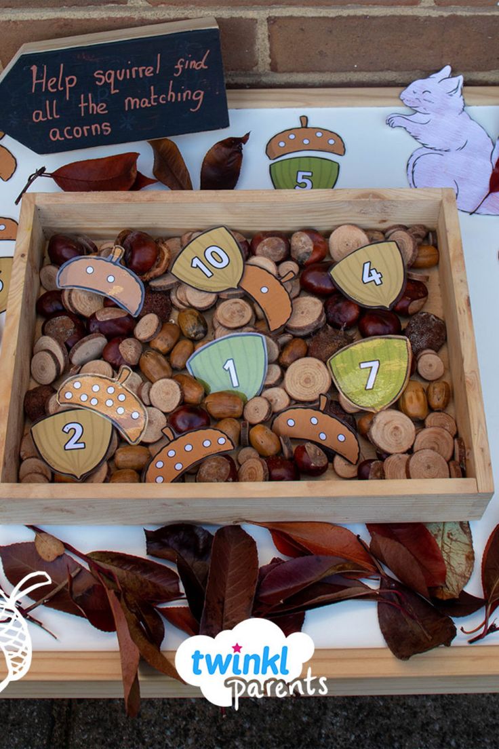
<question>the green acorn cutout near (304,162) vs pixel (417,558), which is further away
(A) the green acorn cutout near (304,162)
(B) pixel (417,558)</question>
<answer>(A) the green acorn cutout near (304,162)</answer>
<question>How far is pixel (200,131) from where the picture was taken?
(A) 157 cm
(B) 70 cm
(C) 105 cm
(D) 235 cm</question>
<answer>(C) 105 cm</answer>
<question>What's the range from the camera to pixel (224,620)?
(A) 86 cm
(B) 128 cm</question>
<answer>(A) 86 cm</answer>
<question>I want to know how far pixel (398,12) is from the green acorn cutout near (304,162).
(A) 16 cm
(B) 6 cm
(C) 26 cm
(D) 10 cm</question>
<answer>(A) 16 cm</answer>
